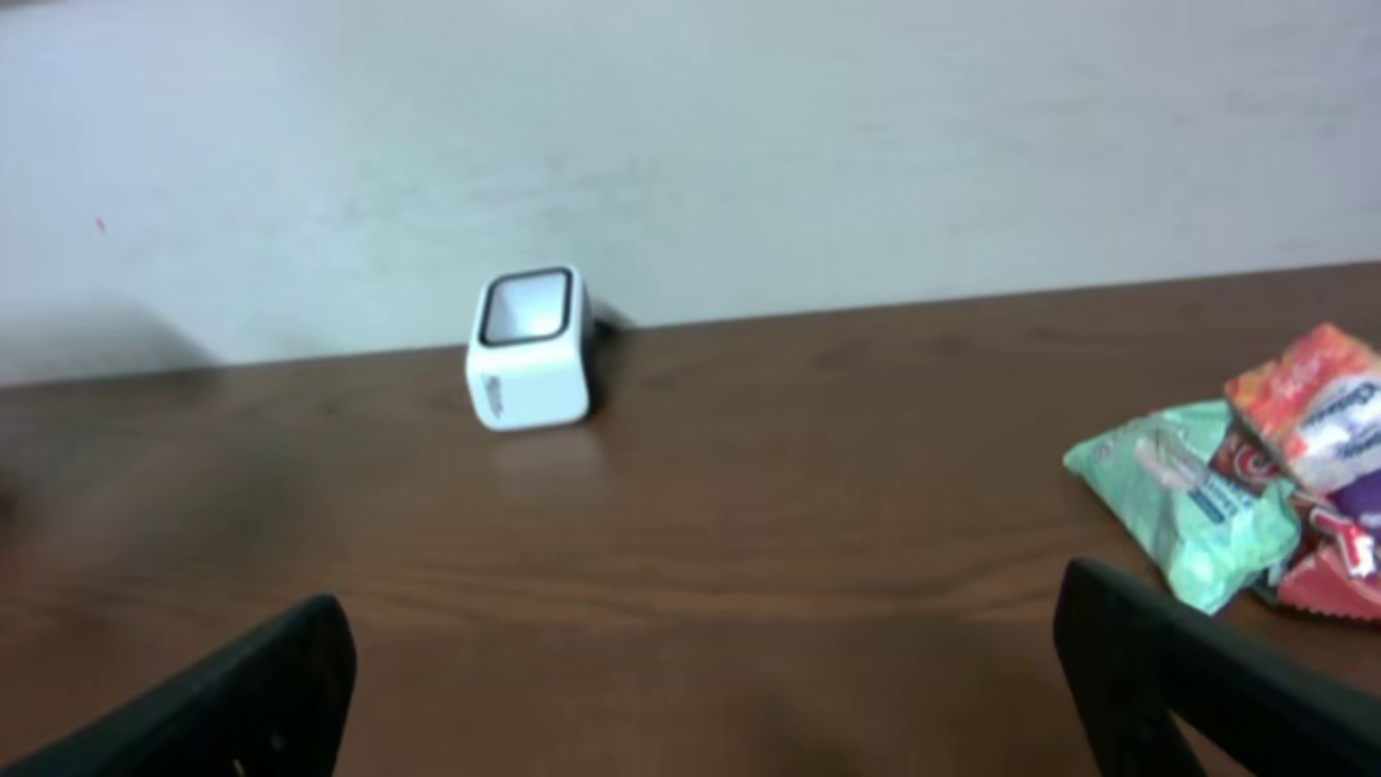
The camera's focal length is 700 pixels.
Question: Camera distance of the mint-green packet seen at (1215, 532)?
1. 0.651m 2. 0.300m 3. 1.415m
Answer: 2. 0.300m

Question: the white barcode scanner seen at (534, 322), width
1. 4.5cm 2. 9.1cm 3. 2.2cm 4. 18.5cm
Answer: 2. 9.1cm

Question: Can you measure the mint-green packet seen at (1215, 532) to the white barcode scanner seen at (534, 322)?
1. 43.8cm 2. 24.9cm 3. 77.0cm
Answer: 1. 43.8cm

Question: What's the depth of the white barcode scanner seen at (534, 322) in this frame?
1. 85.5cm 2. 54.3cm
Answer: 2. 54.3cm

